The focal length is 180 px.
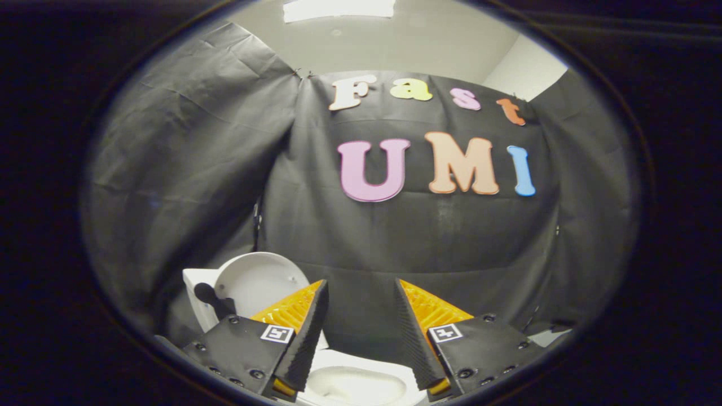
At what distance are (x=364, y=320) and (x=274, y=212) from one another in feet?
2.105

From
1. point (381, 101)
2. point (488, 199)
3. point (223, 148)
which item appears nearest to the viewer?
point (223, 148)

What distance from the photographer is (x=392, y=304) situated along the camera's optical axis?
639mm

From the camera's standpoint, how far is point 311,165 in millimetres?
772

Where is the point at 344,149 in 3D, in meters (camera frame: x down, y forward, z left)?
(-0.303, 0.762, 0.084)

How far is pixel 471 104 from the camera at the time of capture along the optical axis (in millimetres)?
686

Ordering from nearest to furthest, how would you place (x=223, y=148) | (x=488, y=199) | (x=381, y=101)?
(x=223, y=148) < (x=488, y=199) < (x=381, y=101)

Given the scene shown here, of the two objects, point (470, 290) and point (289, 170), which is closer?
point (470, 290)

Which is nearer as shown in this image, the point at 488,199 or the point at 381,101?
the point at 488,199

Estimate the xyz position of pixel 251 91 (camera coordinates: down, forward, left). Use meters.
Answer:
(-0.642, 0.562, 0.531)

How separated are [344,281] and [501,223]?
0.695 meters

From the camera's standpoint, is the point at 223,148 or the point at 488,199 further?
the point at 488,199

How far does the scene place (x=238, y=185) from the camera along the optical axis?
0.595 metres

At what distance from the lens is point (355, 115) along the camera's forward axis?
0.768m

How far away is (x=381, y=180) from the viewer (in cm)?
71.9

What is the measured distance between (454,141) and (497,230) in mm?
460

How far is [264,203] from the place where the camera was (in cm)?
72.5

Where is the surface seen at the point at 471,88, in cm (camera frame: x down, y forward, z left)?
(-82.2, 70.4, -62.8)

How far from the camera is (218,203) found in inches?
20.14

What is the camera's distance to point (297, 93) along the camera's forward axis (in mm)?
820

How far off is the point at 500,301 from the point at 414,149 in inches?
34.07

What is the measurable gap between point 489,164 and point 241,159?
3.327ft

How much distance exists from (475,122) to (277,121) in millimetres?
950
